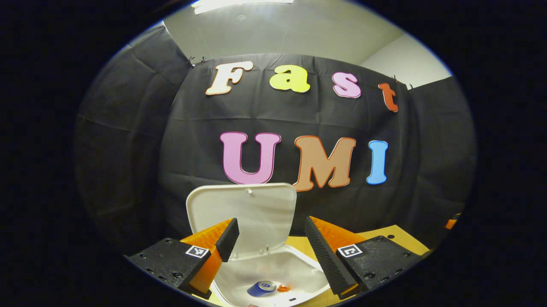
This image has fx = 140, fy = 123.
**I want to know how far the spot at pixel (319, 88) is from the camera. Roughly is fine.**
About 25 inches

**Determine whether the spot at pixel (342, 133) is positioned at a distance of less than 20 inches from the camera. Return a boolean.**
False

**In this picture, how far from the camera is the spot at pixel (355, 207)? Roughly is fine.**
About 24 inches

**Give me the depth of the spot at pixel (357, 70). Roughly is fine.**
About 24 inches

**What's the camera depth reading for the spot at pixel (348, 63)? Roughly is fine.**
About 25 inches

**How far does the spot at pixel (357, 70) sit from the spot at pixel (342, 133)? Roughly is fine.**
About 23 inches

